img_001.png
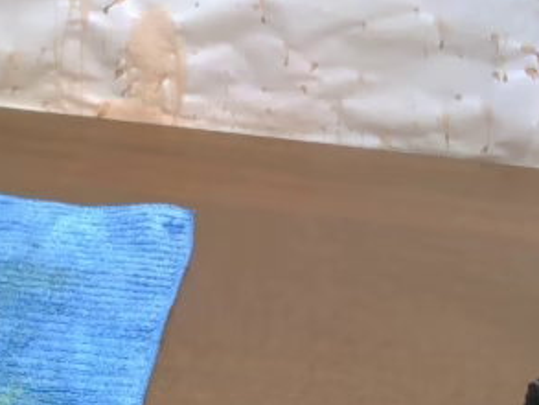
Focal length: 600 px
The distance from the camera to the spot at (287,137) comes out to 63.0 cm.
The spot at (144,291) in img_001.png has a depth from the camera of 38.0 cm.
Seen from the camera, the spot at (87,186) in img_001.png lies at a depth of 48.8 cm.
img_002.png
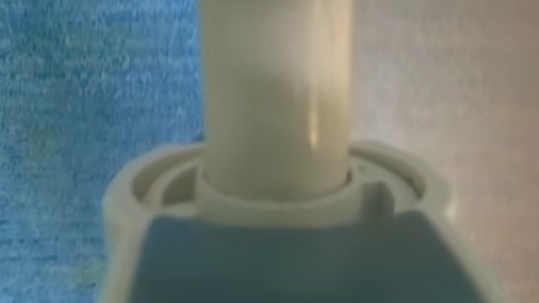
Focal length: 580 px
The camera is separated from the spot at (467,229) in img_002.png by 27.7 cm.
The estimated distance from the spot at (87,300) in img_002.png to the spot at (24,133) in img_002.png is 7.9 cm.
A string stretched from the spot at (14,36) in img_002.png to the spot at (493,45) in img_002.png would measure 21.1 cm.
